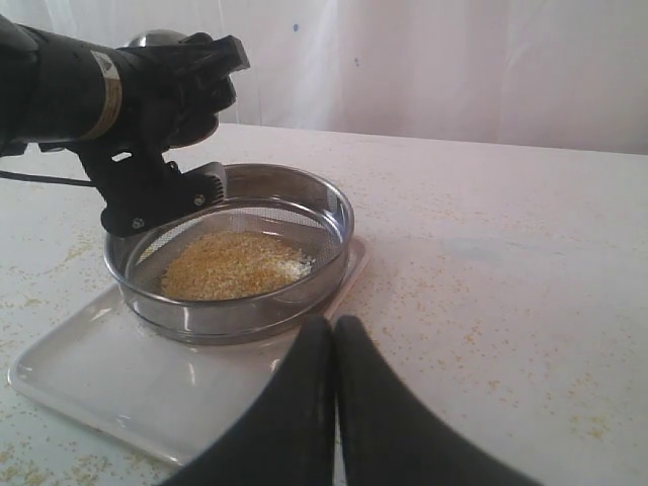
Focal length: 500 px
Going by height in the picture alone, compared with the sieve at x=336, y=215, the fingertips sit lower.
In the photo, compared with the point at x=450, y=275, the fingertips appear lower.
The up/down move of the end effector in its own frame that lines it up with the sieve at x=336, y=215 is 7.9 cm down.
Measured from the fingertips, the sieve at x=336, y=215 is 33.8 cm away.
